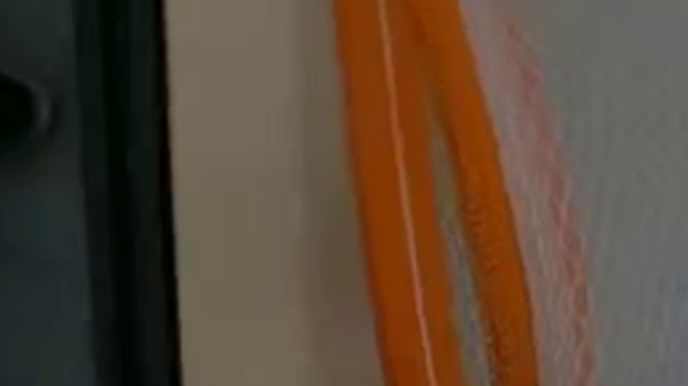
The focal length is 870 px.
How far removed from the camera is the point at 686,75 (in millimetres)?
186

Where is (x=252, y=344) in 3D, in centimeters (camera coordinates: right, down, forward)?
(-2.1, 3.6, 20.3)

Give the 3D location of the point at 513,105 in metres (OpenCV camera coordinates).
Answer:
(0.038, -0.019, 0.193)

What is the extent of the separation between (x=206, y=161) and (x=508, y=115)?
0.225 ft

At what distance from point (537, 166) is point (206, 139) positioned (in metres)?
0.07

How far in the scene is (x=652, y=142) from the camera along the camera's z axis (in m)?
0.19

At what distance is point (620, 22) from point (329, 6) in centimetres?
6.3

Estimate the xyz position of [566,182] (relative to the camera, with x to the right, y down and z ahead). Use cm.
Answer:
(5.0, -0.2, 19.1)

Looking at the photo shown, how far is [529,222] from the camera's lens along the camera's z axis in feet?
0.63

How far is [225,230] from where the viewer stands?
0.20 meters

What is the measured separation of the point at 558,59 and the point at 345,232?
0.06 meters

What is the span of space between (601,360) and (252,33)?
0.11m

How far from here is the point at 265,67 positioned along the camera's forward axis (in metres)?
0.20

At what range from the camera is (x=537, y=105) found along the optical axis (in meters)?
0.19

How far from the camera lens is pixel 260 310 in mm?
202

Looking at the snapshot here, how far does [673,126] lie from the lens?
0.19 m

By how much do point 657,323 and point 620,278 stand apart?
0.01 meters

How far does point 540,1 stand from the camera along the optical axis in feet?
0.63
